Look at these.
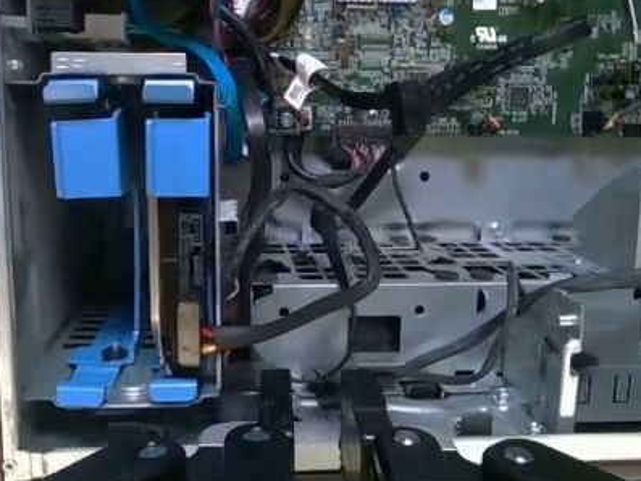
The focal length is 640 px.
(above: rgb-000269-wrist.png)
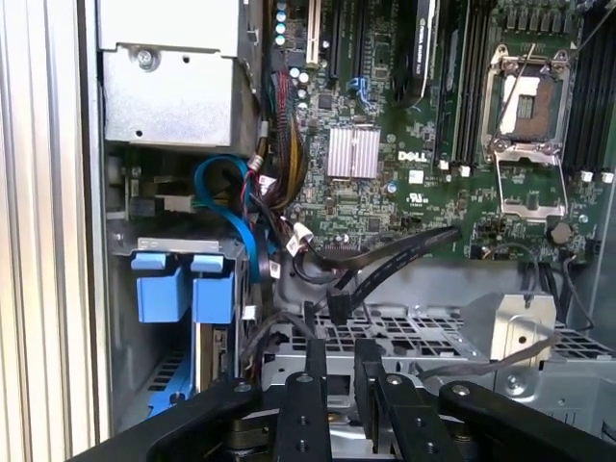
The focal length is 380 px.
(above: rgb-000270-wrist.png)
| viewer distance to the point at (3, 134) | 338 mm. |
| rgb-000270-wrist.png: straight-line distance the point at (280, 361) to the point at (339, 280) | 100 mm. |
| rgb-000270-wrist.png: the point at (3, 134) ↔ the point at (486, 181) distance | 441 mm. |
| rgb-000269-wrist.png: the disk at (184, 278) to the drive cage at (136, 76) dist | 71 mm. |
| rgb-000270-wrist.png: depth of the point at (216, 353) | 224 mm. |
